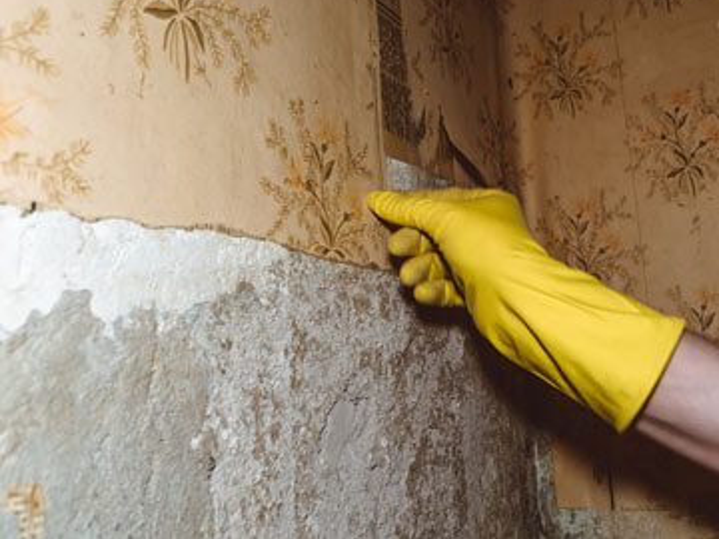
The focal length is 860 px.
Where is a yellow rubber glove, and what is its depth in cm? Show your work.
Position in the image: (528, 296)
Endpoints: (376, 192), (652, 384)
Apparent size = sqrt((652 - 376)**2 + (384 - 192)**2) = 336 px
Physical size ~ 24.0 cm
Depth = focal length * physical size / apparent size = 860 * 24.0 / 336 = 61.4 cm
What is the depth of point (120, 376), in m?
0.427
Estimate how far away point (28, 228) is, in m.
0.396
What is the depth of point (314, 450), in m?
0.554
